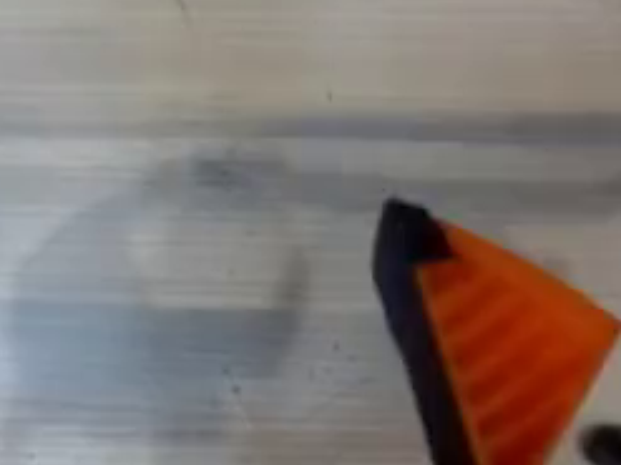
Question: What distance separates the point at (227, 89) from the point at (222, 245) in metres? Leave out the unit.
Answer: 0.053

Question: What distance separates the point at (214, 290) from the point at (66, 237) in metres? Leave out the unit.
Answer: 0.054

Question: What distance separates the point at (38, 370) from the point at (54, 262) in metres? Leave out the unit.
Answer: 0.038

